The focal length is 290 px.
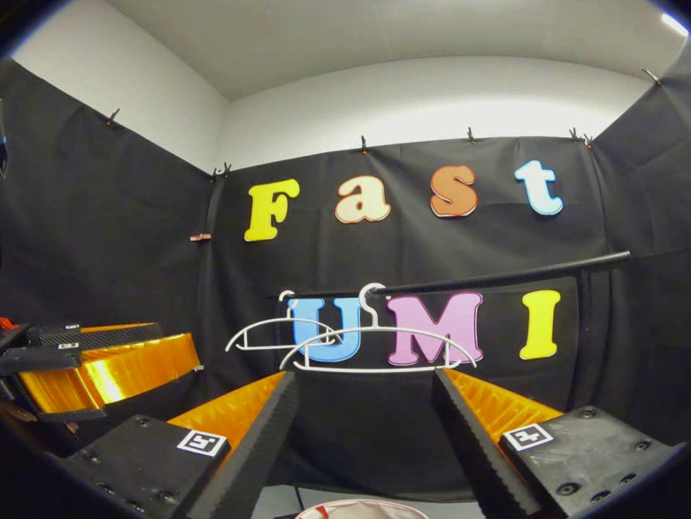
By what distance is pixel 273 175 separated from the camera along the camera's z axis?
4.267 feet

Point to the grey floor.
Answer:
[274,508]

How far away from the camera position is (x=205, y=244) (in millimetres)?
1263

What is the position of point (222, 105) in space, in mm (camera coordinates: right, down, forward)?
(-1146, -1551, 2033)

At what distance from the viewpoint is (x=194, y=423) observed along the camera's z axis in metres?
0.090

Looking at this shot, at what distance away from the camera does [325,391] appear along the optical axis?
3.293 ft

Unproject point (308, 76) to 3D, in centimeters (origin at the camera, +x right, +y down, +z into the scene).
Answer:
(-35.3, -180.3, 197.8)

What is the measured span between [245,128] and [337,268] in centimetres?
169.5

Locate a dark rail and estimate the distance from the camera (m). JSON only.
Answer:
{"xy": [499, 279], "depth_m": 0.339}

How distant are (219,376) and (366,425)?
2.325 ft

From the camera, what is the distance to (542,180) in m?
0.973

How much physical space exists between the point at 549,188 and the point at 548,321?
0.643 m

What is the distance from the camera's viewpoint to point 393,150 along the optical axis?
120.7cm

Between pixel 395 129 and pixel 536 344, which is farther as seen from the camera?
pixel 395 129

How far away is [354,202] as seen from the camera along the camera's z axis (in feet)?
3.865

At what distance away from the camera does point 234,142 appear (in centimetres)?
195.9

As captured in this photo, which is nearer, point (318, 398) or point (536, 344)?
point (536, 344)

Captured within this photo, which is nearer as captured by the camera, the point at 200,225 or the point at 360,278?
the point at 360,278

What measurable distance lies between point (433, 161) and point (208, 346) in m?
1.415
